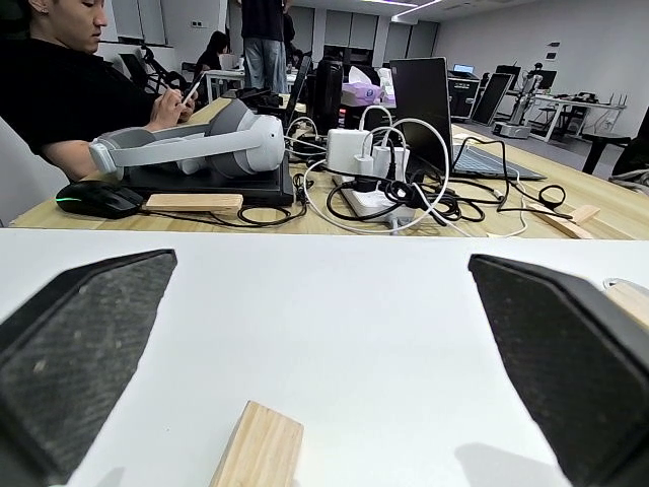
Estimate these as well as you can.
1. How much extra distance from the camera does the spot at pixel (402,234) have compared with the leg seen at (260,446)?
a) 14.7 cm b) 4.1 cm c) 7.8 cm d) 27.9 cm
d) 27.9 cm
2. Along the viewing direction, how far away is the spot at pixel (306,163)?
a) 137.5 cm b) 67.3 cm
b) 67.3 cm
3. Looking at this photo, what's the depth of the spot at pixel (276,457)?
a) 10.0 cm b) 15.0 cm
b) 15.0 cm
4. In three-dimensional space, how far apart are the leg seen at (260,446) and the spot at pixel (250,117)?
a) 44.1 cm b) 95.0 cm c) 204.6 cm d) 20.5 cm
a) 44.1 cm
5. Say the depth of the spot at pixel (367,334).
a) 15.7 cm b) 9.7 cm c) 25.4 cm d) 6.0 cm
c) 25.4 cm
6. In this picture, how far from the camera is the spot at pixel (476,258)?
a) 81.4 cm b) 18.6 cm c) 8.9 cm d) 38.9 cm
c) 8.9 cm
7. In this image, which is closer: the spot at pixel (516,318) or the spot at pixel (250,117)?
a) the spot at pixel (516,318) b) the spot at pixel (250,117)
a) the spot at pixel (516,318)
